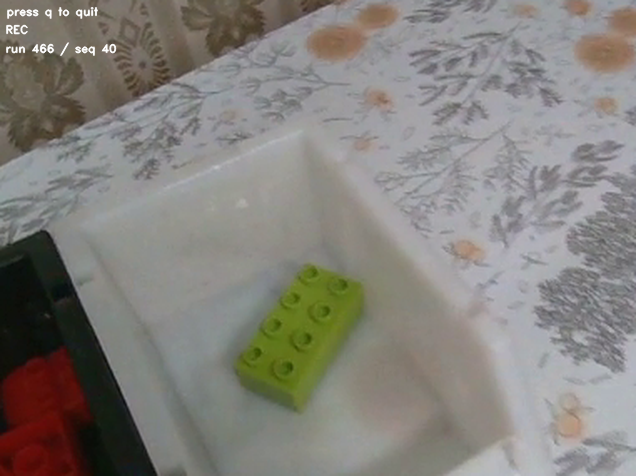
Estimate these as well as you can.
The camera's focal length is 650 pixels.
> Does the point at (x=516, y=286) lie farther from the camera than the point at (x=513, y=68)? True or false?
false
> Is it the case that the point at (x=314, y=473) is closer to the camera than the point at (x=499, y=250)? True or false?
true
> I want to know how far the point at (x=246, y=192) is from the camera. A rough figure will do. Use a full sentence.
The z-distance from the camera to the point at (x=246, y=192) is 30 centimetres.
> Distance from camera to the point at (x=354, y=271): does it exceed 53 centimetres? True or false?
false
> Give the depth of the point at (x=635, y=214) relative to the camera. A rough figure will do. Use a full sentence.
In camera coordinates, the point at (x=635, y=214) has a depth of 34 centimetres.
